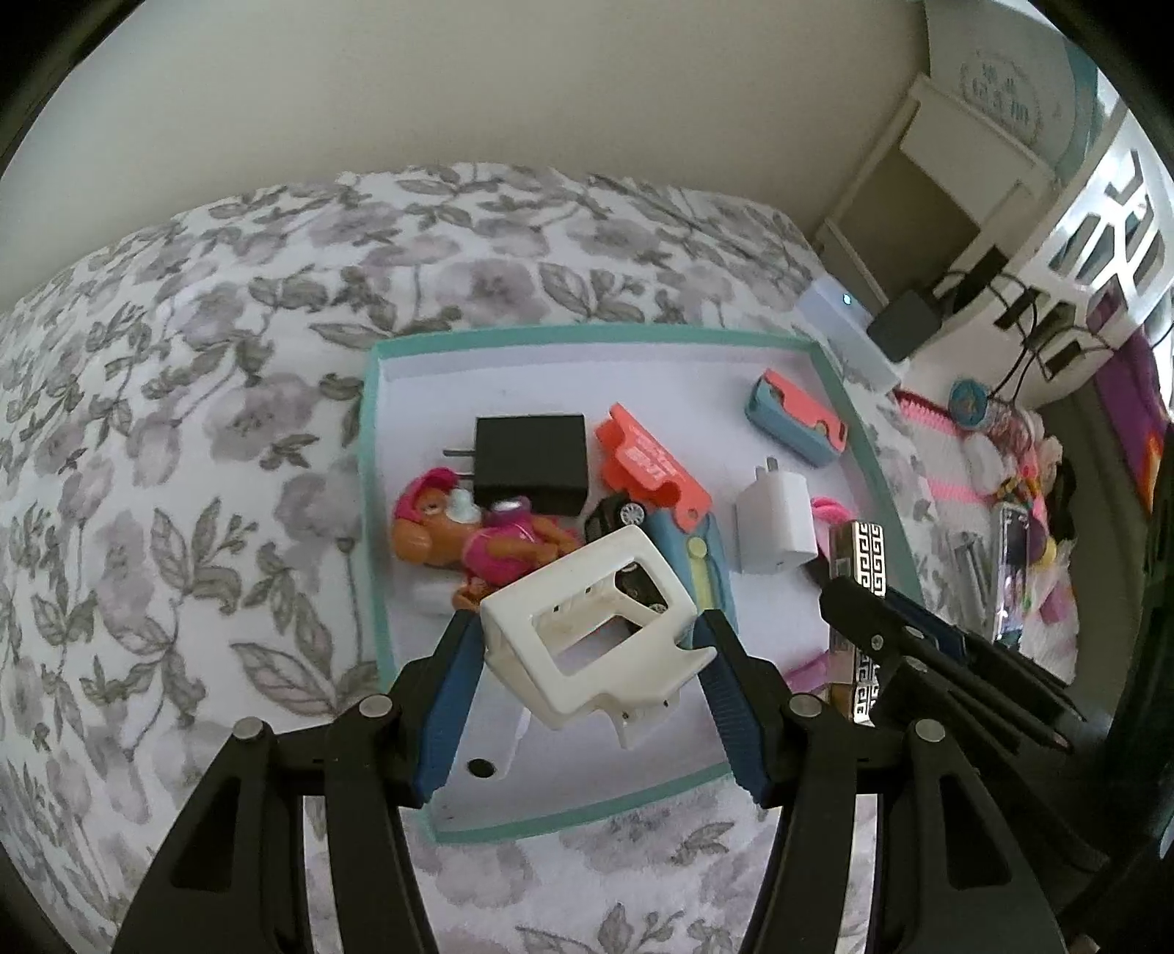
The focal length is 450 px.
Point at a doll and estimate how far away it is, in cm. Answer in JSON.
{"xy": [455, 535], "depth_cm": 16.9}
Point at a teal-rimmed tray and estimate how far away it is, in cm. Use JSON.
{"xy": [370, 456], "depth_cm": 18.8}
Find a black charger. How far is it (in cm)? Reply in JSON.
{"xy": [532, 465], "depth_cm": 19.5}
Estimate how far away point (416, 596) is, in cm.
18.3
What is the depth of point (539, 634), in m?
0.105
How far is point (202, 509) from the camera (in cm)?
17.9
